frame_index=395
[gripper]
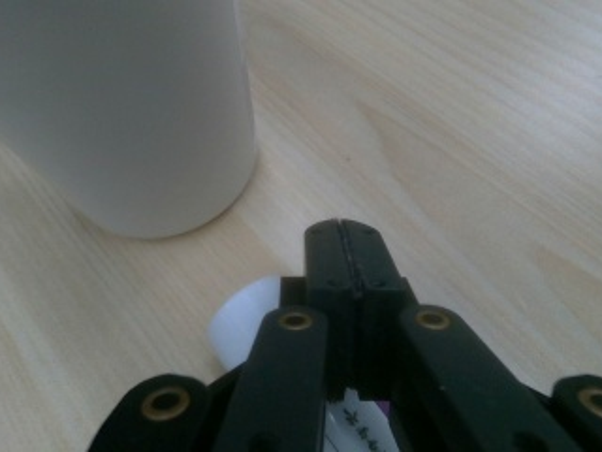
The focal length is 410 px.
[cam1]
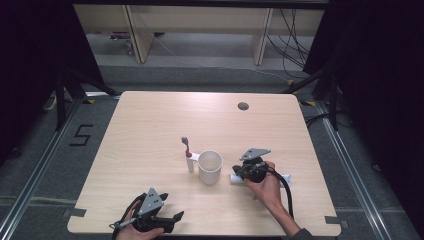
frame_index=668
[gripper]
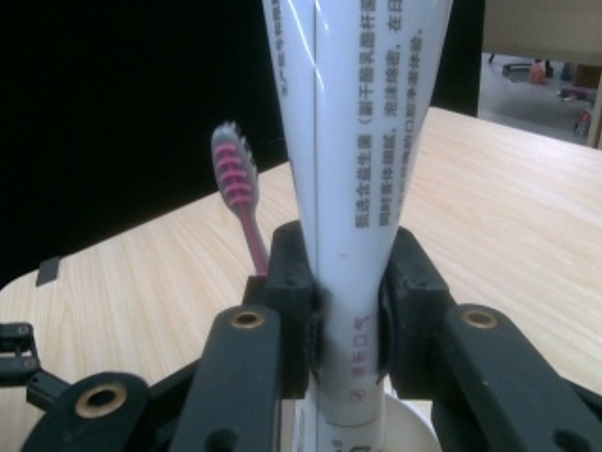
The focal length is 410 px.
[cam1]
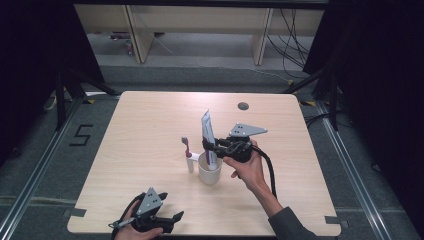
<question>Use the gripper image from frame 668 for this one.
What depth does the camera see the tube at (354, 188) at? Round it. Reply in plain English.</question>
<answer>The camera is 3 in from the tube at (354, 188).</answer>
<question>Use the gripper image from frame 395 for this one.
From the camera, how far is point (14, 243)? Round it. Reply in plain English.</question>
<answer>Roughly 6 in.</answer>
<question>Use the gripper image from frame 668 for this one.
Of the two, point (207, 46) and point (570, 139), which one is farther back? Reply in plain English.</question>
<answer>My answer is point (570, 139).</answer>
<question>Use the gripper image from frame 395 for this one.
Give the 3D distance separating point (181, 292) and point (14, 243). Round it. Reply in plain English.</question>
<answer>It's about 3 in.</answer>
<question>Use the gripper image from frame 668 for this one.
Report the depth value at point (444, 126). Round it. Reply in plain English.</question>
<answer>The camera is 21 in from point (444, 126).</answer>
